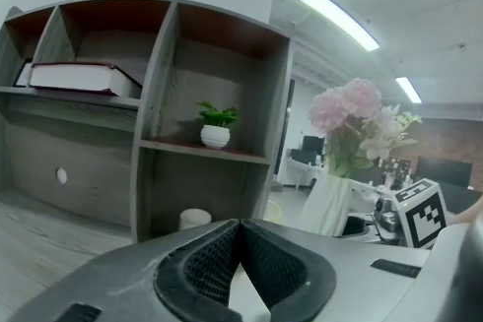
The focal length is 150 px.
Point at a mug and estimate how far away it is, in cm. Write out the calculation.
Location: (195, 218)
Edges: (179, 221), (209, 213)
Size in pixels = √((209 - 179)² + (221 - 213)²) = 31 px
Physical size ≈ 8.0 cm
Depth = focal length · physical size / size in pixels = 150 · 8.0 / 31 = 38.7 cm
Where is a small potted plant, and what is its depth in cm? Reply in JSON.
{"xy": [216, 127], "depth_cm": 30.5}
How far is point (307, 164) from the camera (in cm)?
272.2
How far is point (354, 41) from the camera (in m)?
1.65
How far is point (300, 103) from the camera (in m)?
3.39
